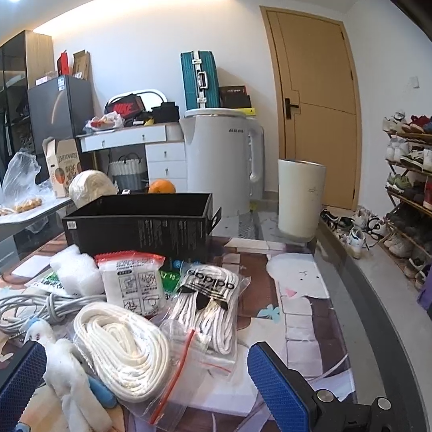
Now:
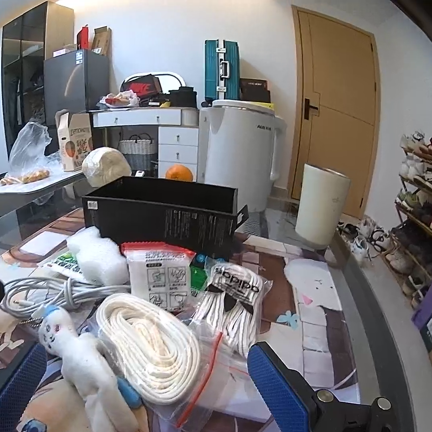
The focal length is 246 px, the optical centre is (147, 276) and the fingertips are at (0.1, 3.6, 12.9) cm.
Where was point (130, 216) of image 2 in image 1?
[106, 231]
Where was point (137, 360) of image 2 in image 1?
[109, 362]
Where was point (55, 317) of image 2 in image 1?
[36, 327]
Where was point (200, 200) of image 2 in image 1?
[173, 209]
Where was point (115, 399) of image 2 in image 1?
[87, 397]
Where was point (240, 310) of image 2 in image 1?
[214, 307]
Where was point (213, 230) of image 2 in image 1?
[184, 235]
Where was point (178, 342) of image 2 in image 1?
[147, 341]
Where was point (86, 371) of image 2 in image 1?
[60, 371]
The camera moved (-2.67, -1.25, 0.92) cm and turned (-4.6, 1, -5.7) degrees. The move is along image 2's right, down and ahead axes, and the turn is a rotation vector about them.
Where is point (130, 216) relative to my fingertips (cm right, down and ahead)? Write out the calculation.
In image 1: (106, 231)
Lens distortion: small
Corrected for the turn = (106, 231) rotated by (4.6, -1, 5.7) degrees = (107, 206)
Disparity in x = 107 - 130 = -23 px
Pixels from centre = 107 - 147 = -40 px
Depth = (focal length · move right - pixels from centre · move ahead) / disparity = (246 · (-2.67) - (-40) · 0.92) / (-23) = (-656.82 - (-36.8)) / (-23) = -620.02 / (-23) = 27.0 cm
Right of the camera = (x - centre x) · depth / focal length = (130 - 147) · 27.0 / 246 = -1.9 cm
Down from the camera = (y - centre y) · depth / focal length = (216 - 276) · 27.0 / 246 = -6.6 cm
Offset = (right, down, depth) - fingertips = (-1.9, -6.6, 27.0) - (0.1, 3.6, 12.9) = (-2.0, -10.2, 14.1) cm
Is that point where the fingertips would close? no
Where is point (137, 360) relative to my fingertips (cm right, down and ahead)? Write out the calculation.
In image 1: (109, 362)
Lens distortion: small
Corrected for the turn = (109, 362) rotated by (4.6, -1, 5.7) degrees = (98, 336)
Disparity in x = 98 - 137 = -39 px
Pixels from centre = 98 - 147 = -49 px
Depth = (focal length · move right - pixels from centre · move ahead) / disparity = (246 · (-2.67) - (-49) · 0.92) / (-39) = (-656.82 - (-45.08)) / (-39) = -611.74 / (-39) = 15.7 cm
Right of the camera ≈ -0.7 cm
Down from the camera ≈ 5.6 cm
Offset = (right, down, depth) - fingertips = (-0.7, 5.6, 15.7) - (0.1, 3.6, 12.9) = (-0.8, 2.0, 2.8) cm
Is that point where the fingertips would close? no
